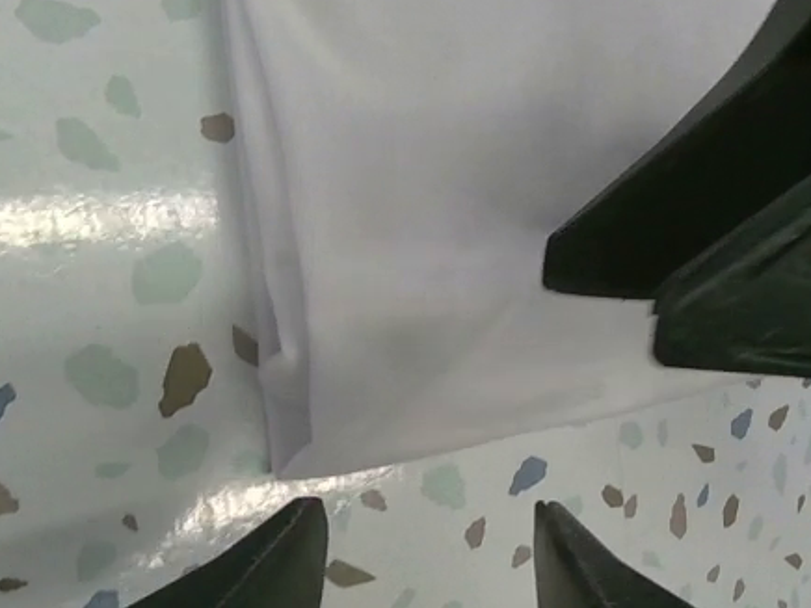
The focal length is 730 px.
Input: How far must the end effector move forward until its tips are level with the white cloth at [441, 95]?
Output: 14.8 cm
